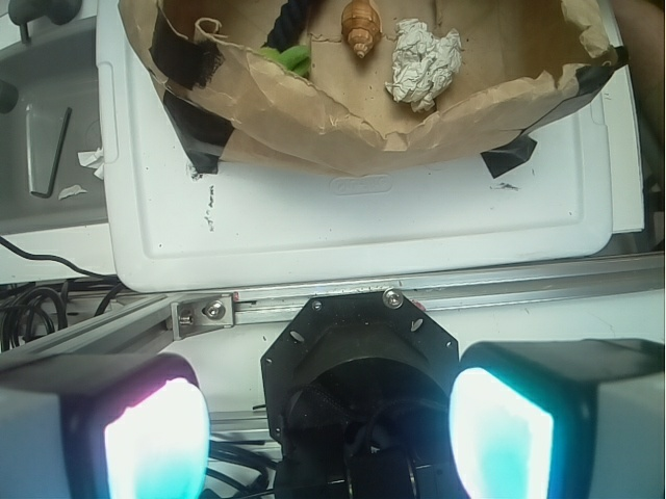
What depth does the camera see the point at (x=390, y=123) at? 24.9 cm
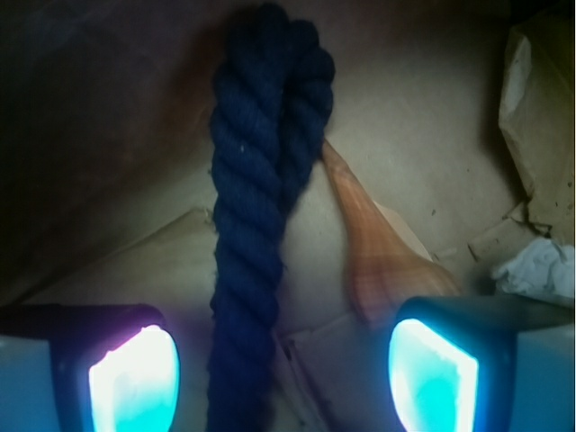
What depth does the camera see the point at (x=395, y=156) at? 10.6 cm
